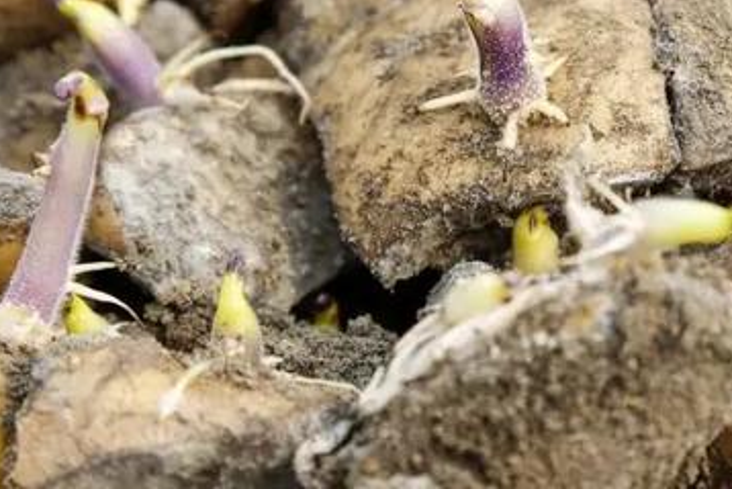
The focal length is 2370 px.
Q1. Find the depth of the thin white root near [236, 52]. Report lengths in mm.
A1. 371 mm

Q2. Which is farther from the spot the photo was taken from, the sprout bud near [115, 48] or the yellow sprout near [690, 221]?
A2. the sprout bud

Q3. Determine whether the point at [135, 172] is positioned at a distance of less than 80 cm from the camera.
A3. yep

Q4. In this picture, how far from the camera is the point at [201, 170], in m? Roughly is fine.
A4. 0.36 m

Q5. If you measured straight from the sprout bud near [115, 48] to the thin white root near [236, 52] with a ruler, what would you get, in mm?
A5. 19 mm

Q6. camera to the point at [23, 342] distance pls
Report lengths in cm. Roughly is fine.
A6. 32 cm

